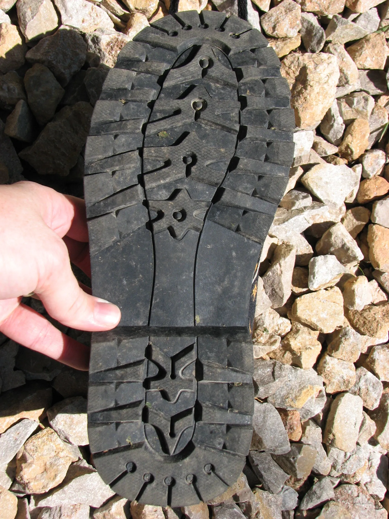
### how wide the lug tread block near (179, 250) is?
roughly 10.1 cm

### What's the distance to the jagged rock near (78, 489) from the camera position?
roughly 47.6 cm

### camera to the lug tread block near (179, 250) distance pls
roughly 44.4 cm

